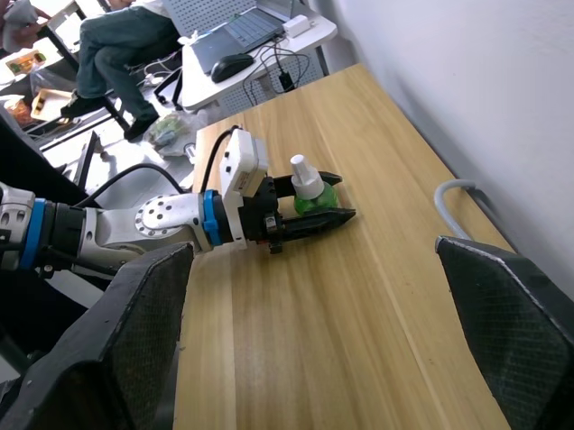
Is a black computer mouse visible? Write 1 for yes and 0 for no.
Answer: 1
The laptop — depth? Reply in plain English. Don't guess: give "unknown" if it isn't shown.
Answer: The camera is 983 millimeters from the laptop.
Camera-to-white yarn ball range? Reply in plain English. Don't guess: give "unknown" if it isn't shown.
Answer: unknown
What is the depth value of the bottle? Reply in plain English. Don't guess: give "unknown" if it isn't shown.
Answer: It's about 355 millimeters away.
